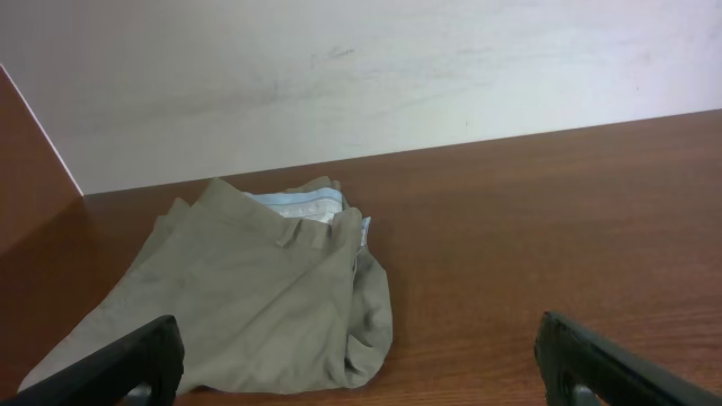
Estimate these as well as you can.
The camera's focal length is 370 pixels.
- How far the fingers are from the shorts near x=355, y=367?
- 17.8 cm
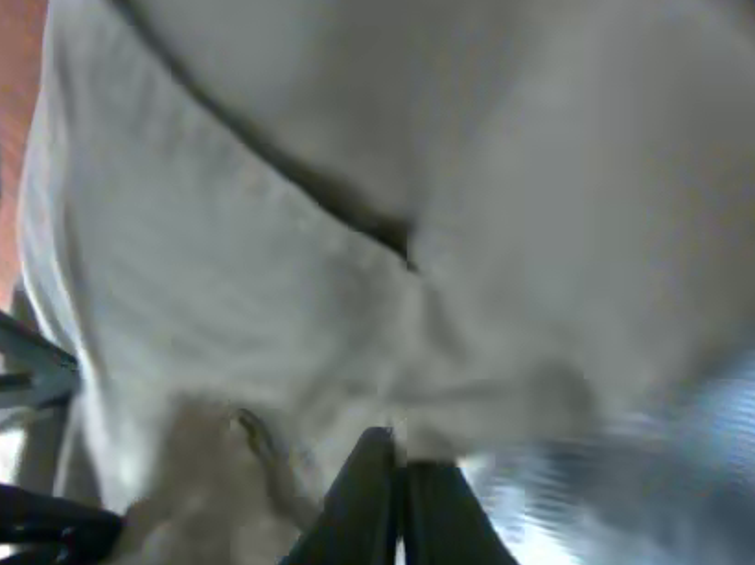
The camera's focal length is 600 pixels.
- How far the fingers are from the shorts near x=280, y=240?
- 10.5 cm
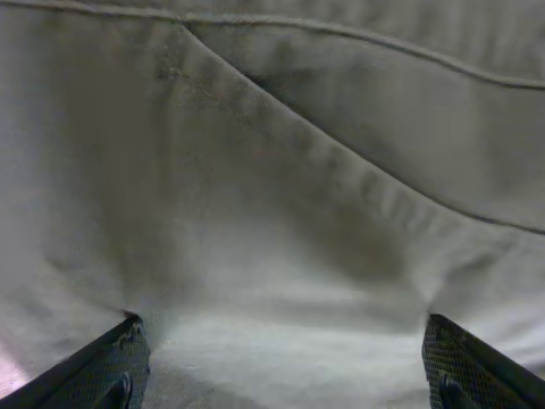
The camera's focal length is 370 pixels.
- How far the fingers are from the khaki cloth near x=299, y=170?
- 4.8 cm
